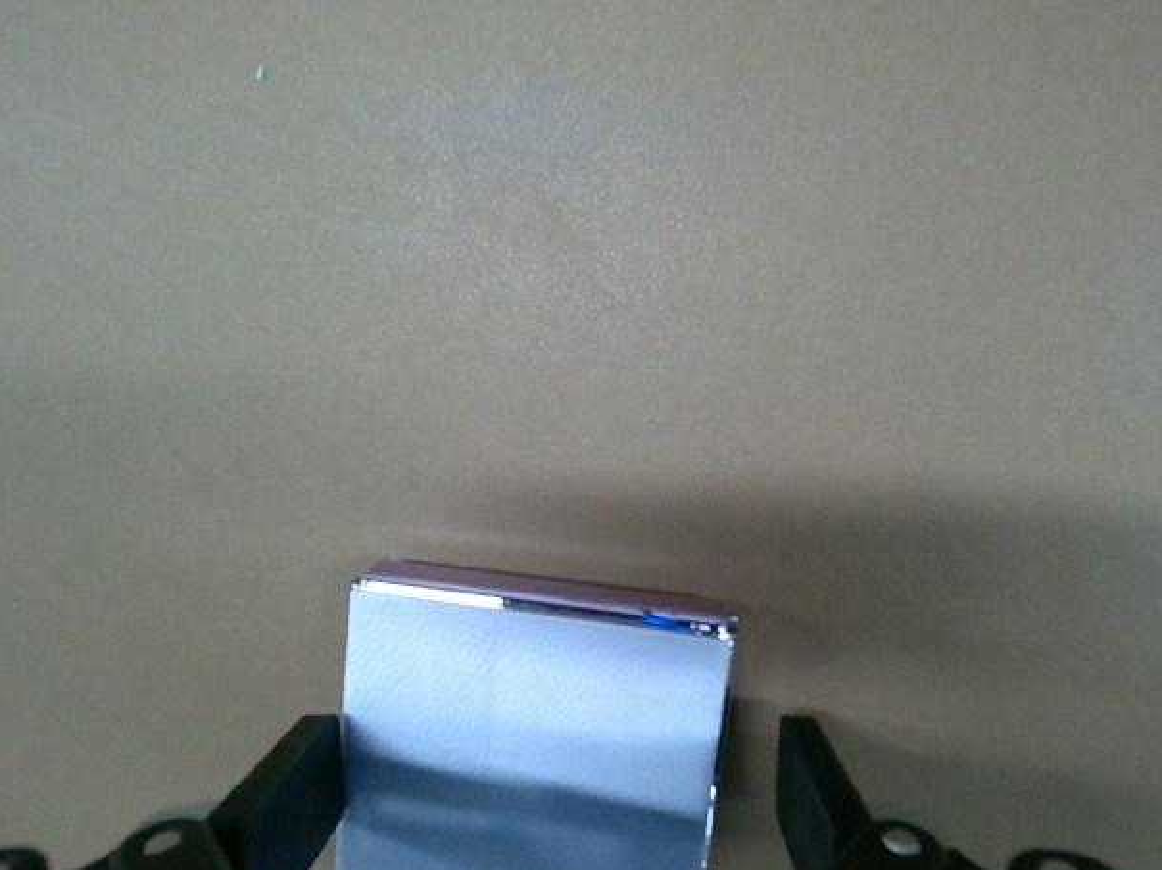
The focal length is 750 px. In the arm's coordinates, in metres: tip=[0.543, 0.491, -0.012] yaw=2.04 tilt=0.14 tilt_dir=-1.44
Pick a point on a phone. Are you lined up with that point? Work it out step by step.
Phone: at (532, 721)
Going straight down, the gripper lands at: (568, 734)
Offset right in the picture ≈ -0.002 m
Offset up in the picture ≈ 0.013 m
Picture right, in the arm's axes = (cos(yaw), sin(yaw)) = (cos(2.04), sin(2.04)) = (-0.452, 0.892)
Picture up, in the arm's axes = (-sin(yaw), cos(yaw)) = (-0.892, -0.452)
Move = offset right * picture right + offset up * picture up = -0.002 * (-0.452, 0.892) + 0.013 * (-0.892, -0.452) = (-0.011, -0.008) m
Target = tip + move = (0.543, 0.491) + (-0.011, -0.008) = (0.532, 0.483) m
Distance to move = sqrt((-0.011)^2 + (-0.008)^2) = 0.014 m
Lined up (within 0.02 m)? 0.014 < 0.02, so yes
